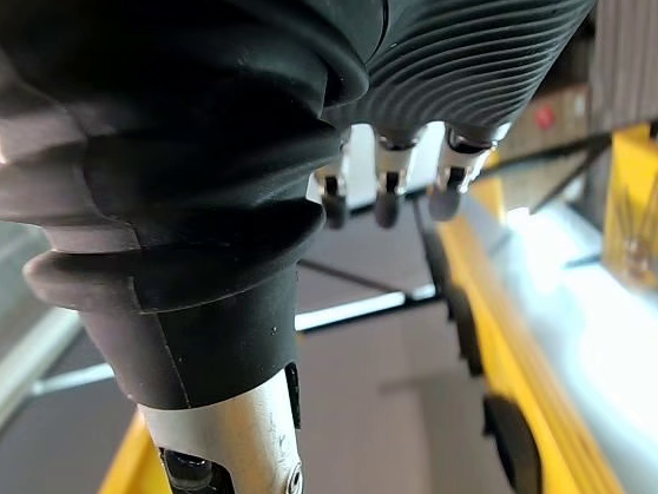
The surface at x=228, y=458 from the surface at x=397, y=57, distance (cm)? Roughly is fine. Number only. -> 10
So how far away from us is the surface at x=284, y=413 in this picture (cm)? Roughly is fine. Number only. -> 8
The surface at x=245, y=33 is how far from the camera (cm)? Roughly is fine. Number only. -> 5
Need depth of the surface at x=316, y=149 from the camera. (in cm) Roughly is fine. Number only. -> 7
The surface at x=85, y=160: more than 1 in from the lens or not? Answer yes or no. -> Yes.
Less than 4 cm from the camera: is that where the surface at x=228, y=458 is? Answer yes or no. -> No.
